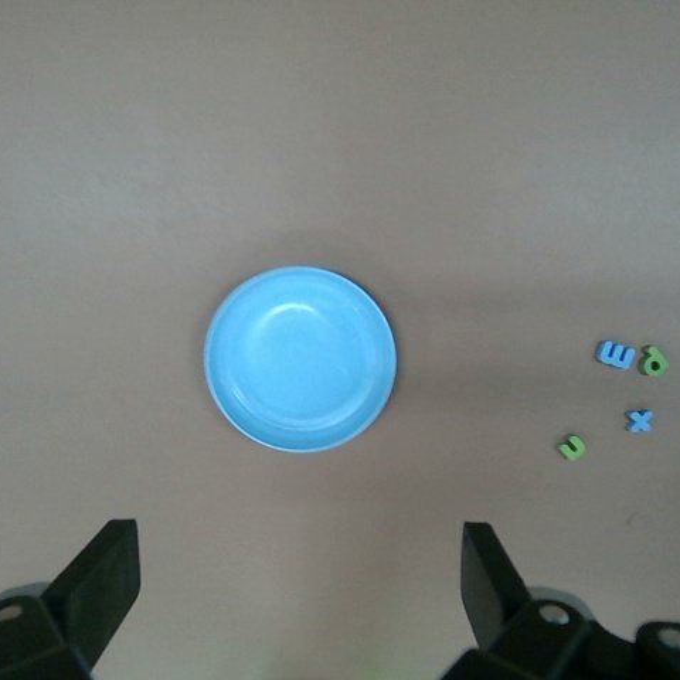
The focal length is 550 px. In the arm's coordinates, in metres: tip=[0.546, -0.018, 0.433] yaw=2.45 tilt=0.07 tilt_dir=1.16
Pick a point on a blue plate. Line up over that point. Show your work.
Blue plate: pixel (299, 350)
Going straight down, the gripper lands at: (317, 342)
Offset right in the image ~ -0.020 m
Offset up in the image ~ -0.009 m
Image right, in the arm's axes = (cos(yaw), sin(yaw)) = (cos(2.45), sin(2.45)) = (-0.770, 0.638)
Image up, in the arm's axes = (-sin(yaw), cos(yaw)) = (-0.638, -0.770)
Move = offset right * image right + offset up * image up = -0.020 * (-0.770, 0.638) + (-0.009) * (-0.638, -0.770) = (0.021, -0.006) m
Target = tip + move = (0.546, -0.018) + (0.021, -0.006) = (0.567, -0.024) m
Distance to move = sqrt(0.021**2 + (-0.006)**2) = 0.022 m
Lined up before the move (within 0.02 m)? 0.022 >= 0.02, so no
